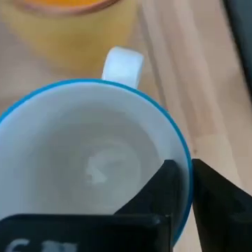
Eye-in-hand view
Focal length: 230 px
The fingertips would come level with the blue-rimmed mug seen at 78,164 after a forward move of 2.0 cm.
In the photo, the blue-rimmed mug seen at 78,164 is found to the left of the gripper.
